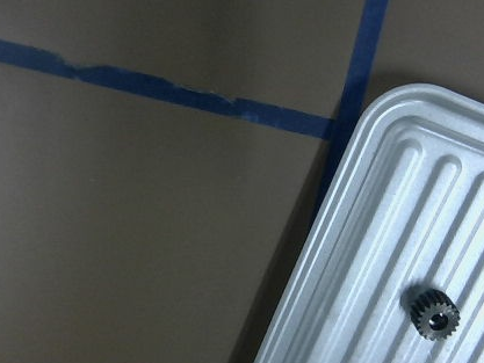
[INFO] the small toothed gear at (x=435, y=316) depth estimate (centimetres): 25.7
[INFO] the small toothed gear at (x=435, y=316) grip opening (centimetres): 2.0
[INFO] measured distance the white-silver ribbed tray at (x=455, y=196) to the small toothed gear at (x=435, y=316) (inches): 2.3
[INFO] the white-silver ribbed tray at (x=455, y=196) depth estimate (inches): 9.8
